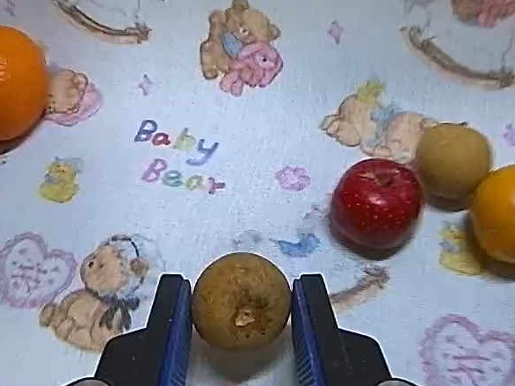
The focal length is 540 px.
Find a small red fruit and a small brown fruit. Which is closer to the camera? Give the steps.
Small red fruit: pixel (374, 207), depth ≈ 14.3 cm
Small brown fruit: pixel (242, 294), depth ≈ 11.6 cm
Comparison: 11.6 < 14.3
Closer to the camera: small brown fruit
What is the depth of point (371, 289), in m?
0.14
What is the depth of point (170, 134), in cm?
18.6
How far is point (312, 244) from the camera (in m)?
0.15
